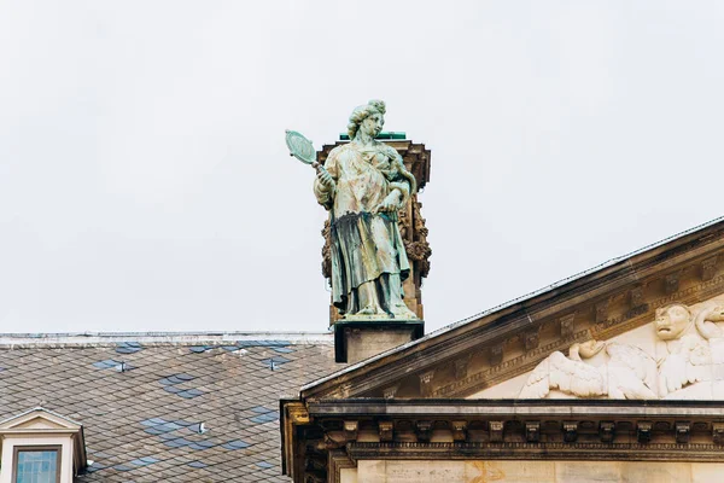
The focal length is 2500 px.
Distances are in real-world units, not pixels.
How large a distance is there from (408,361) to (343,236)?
319 cm

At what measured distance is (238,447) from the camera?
133ft

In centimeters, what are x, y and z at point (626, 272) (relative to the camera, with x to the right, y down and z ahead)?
(368, 43, 3475)

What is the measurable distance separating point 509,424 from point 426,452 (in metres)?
1.19

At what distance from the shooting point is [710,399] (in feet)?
112

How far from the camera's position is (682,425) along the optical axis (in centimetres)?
3378

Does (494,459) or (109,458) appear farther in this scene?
(109,458)

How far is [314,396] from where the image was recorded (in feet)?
111

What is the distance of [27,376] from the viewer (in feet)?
144

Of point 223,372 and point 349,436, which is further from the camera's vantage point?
point 223,372

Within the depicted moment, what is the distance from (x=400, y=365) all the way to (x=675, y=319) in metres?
3.99

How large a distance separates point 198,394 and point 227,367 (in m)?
1.41

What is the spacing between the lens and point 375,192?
36.9 meters

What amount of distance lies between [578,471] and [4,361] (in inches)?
563

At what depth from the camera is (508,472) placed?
1332 inches

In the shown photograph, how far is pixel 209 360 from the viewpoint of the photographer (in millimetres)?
44656

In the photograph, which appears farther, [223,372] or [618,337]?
[223,372]

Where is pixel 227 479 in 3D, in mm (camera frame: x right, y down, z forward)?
(-2110, 3737, 39188)

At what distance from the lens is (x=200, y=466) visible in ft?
130

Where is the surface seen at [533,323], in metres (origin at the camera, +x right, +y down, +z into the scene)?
(2.37, 1.12, 34.44)

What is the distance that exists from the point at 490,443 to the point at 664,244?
3771 millimetres
